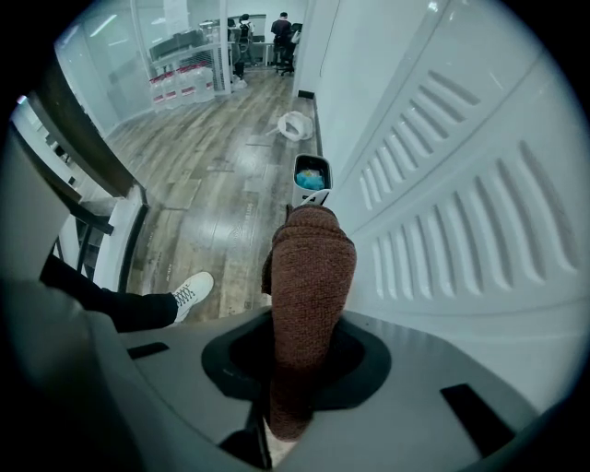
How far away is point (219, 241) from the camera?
0.63m

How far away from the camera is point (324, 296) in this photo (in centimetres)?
7.4

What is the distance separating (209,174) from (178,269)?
0.59 m

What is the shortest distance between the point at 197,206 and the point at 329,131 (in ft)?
2.91

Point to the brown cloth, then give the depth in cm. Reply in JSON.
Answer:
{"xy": [309, 268], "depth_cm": 7.7}

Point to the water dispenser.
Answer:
(461,183)

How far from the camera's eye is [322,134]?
2.874 ft

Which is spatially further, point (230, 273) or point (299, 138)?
point (299, 138)

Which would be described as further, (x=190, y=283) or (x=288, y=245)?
(x=190, y=283)

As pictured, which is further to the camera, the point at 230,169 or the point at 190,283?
the point at 230,169

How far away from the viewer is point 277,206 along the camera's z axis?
2.432 ft

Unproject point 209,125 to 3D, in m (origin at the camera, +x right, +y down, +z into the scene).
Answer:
(-0.808, -1.034, 0.943)

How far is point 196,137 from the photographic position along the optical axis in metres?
0.87

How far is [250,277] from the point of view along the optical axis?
0.60 meters

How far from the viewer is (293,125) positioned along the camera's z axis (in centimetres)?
99.1

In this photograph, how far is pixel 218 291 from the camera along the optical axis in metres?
0.55

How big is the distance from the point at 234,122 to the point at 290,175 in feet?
2.86

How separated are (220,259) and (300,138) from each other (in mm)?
1031

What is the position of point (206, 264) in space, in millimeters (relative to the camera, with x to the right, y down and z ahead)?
(-427, 122, 581)
